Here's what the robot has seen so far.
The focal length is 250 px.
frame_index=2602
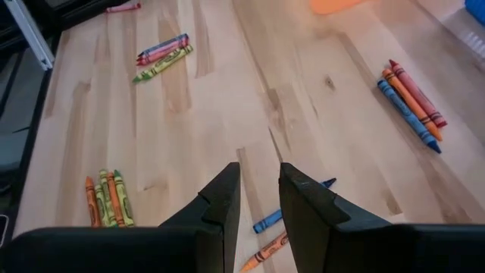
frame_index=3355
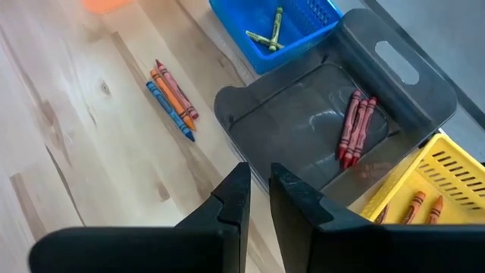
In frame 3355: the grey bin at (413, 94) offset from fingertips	right: 0.169 meters, up: 0.005 meters, forward: 0.159 meters
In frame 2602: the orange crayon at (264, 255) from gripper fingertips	0.146 meters
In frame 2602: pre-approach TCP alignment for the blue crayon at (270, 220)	right: 0.018 meters, down: 0.104 meters
